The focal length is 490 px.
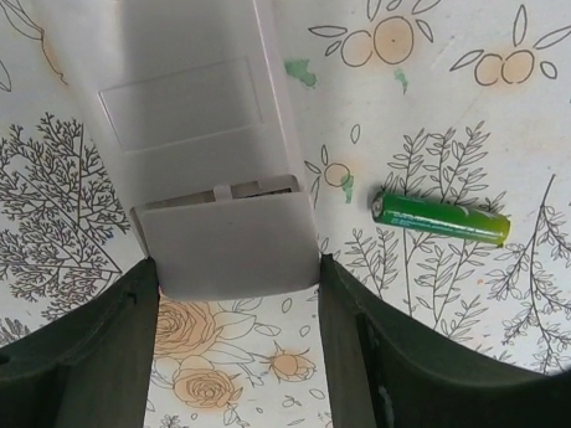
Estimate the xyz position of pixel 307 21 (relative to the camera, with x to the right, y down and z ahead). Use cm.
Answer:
(0.6, -5.1, 12.9)

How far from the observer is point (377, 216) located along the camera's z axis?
0.155 metres

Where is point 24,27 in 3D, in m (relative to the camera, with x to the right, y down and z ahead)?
(-0.070, -0.050, 0.123)

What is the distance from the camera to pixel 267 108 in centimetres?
12.0

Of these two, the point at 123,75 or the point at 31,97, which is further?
the point at 31,97

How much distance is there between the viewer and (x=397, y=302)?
0.186m

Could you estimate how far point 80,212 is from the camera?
6.14 inches

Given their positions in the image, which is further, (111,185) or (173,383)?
(173,383)

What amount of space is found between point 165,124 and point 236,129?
0.018 meters

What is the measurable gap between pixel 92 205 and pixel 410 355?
11.5 cm

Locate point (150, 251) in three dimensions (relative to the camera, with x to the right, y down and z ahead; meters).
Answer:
(-0.039, 0.011, 0.139)

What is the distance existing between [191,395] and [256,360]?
36mm

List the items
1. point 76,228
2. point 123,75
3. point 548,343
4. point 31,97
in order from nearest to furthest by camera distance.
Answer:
point 123,75
point 31,97
point 76,228
point 548,343

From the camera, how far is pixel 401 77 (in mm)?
139

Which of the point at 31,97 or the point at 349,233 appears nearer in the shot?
the point at 31,97

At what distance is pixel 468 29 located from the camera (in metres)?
0.133

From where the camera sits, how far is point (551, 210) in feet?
0.551

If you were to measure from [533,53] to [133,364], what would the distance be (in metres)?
0.131

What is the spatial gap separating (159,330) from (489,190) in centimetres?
12.9

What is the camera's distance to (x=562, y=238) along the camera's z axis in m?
0.175

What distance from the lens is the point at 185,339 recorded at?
0.627 feet

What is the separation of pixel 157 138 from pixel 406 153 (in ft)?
0.249

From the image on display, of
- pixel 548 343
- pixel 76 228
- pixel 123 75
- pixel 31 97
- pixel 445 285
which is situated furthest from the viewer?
pixel 548 343
